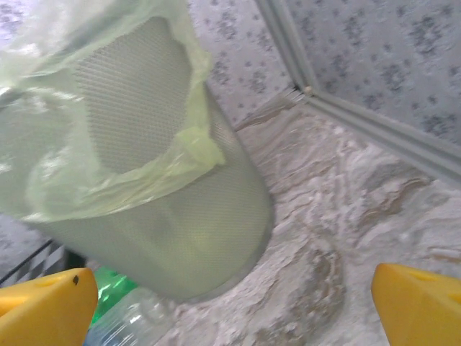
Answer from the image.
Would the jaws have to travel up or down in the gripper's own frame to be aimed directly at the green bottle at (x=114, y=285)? Down
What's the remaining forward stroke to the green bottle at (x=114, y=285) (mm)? Roughly 213mm
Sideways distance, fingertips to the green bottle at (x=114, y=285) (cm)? 16.1cm left
